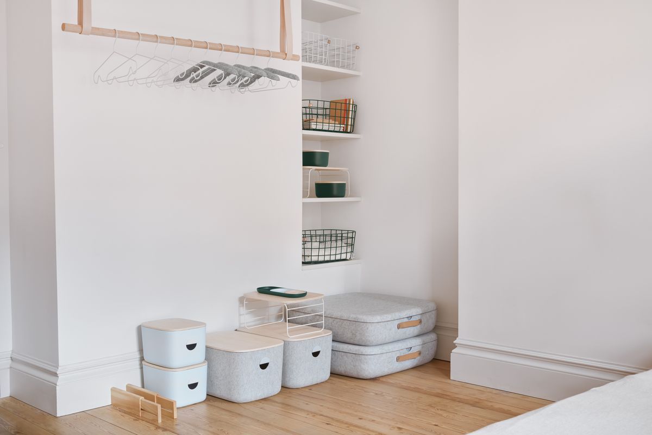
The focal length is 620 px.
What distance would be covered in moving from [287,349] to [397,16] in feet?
6.68

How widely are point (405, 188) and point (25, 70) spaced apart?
2.06 metres

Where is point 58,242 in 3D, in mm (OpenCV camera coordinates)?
(-1092, 103, 2543)

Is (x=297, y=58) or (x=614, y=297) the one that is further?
(x=297, y=58)

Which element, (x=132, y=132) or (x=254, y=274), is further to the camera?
(x=254, y=274)

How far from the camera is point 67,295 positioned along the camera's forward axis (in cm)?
257

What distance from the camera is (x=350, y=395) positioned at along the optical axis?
284cm

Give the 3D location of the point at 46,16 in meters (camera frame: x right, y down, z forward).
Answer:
(-1.14, -0.82, 2.55)

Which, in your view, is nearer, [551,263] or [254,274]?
[551,263]

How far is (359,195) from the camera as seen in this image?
3.88 meters

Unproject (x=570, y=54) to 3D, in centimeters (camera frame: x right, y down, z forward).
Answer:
(105, -70, 268)

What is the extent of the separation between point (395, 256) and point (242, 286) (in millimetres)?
979

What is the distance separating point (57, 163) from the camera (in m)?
2.53

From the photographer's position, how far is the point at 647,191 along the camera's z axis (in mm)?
2467

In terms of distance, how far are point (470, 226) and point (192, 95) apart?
4.84ft

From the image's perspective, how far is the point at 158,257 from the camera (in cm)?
286

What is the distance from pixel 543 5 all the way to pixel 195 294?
207 cm

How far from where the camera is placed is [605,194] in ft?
8.45

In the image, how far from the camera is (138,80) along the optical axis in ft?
9.14

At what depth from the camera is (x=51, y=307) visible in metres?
2.57

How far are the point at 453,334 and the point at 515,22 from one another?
1.65 meters
